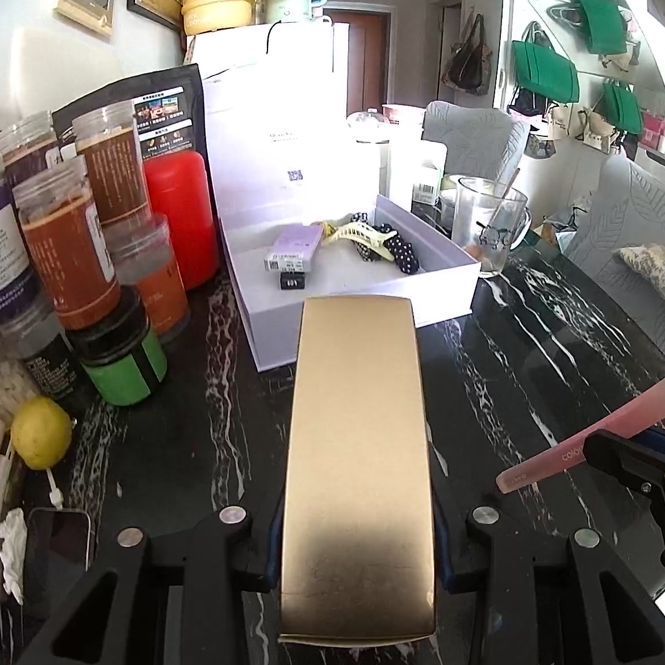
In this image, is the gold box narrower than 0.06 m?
yes
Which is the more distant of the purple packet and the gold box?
purple packet
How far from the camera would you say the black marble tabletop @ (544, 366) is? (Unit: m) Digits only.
0.294
